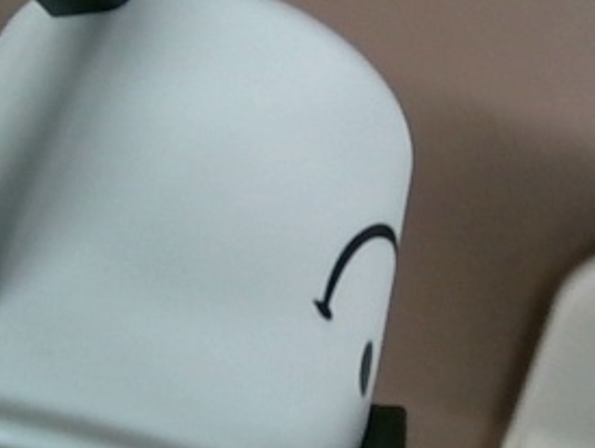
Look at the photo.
I want to know how far pixel [78, 423] is from the camera.
A: 106mm
B: 67mm
A
Along the viewing direction, how far away is pixel [526, 336]?
A: 202mm
B: 1045mm
C: 350mm
D: 605mm
C
distance camera pixel [124, 308]
A: 60mm
B: 32mm
C: 17mm
D: 114mm
D
Depth reading at pixel [312, 304]?
A: 57mm
B: 128mm
C: 192mm
D: 85mm
B
So which is further, pixel [262, 63] or pixel [505, 135]?
A: pixel [505, 135]
B: pixel [262, 63]
A
Pixel [535, 234] — depth?
A: 201mm
B: 340mm
B
